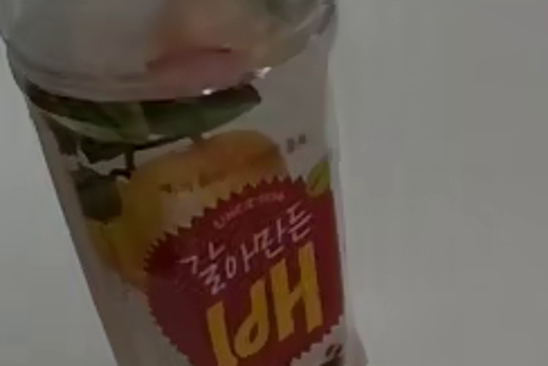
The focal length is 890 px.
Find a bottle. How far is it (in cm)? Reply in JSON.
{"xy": [169, 25], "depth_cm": 15.0}
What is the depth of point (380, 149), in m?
0.357
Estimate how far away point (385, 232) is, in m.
0.317
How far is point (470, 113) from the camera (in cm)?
37.1
